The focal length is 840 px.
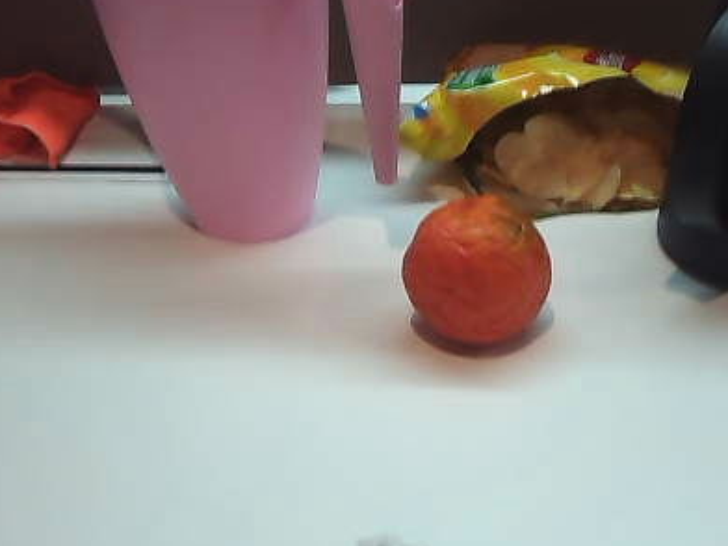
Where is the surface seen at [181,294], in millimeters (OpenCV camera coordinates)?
(-112, 13, 525)

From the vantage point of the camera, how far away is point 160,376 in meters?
0.454

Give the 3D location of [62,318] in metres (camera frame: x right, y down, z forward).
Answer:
(-0.179, 0.027, 0.515)

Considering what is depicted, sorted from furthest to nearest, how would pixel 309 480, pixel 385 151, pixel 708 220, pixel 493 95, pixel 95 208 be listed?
1. pixel 95 208
2. pixel 493 95
3. pixel 385 151
4. pixel 708 220
5. pixel 309 480

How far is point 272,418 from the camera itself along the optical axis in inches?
16.28

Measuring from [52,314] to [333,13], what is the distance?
34.0 centimetres

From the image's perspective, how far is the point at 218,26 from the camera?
455 millimetres

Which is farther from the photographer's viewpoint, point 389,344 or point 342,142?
point 342,142

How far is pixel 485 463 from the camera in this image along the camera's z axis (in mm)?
371

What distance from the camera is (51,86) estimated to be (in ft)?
2.583

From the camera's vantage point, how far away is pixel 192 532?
0.355 meters

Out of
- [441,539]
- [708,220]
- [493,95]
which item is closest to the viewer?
[441,539]

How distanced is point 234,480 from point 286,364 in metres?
0.085

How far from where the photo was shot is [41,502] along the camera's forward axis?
38.1 cm

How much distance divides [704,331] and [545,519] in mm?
161

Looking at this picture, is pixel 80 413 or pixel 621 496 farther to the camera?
pixel 80 413

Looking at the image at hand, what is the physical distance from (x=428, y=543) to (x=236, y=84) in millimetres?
273

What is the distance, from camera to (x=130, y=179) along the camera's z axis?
0.690 m

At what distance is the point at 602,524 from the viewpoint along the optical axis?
1.097 feet

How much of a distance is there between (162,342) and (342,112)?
35.8 cm

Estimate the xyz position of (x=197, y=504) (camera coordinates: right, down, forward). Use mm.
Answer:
(-72, 101, 369)

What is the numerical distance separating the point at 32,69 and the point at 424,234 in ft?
1.706

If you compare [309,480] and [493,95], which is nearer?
[309,480]
